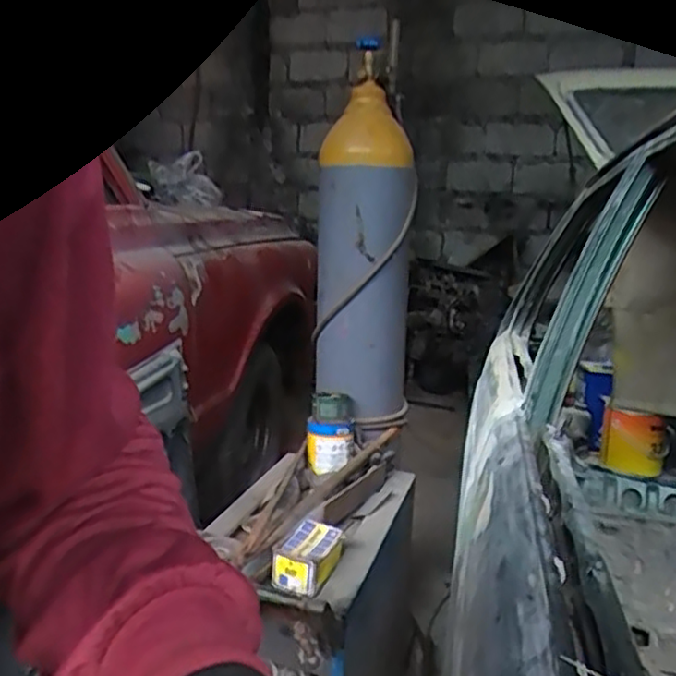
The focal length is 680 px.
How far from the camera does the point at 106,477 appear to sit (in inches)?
13.67

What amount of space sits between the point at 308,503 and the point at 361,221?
59.1 cm

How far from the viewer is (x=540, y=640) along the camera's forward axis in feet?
1.436

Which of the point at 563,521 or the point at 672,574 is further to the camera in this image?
the point at 672,574

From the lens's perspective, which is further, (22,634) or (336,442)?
(336,442)

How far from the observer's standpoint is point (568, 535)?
2.006 feet

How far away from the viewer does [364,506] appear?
4.539ft

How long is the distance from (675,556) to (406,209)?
102.0cm

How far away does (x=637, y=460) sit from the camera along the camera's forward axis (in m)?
1.704

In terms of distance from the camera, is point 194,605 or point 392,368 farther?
point 392,368

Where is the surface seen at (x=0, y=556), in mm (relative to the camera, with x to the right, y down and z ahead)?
(-172, 111, 346)

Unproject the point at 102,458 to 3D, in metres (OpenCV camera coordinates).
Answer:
(-0.122, 0.063, 0.353)

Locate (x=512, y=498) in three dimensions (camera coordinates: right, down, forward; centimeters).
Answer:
(17.3, 16.0, 67.5)

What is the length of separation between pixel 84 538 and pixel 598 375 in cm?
166.5

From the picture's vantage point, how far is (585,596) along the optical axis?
51.3 cm

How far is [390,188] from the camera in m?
1.429

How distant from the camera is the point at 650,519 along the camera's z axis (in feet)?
5.401

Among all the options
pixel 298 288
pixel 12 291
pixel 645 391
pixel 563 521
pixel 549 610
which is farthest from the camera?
pixel 298 288

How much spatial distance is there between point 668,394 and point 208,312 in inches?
53.89

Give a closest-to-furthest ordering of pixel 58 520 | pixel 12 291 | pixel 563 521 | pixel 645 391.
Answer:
pixel 12 291
pixel 58 520
pixel 563 521
pixel 645 391

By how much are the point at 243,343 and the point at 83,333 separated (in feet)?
6.057

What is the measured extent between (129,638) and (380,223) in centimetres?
124.4

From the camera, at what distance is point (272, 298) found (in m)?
2.260
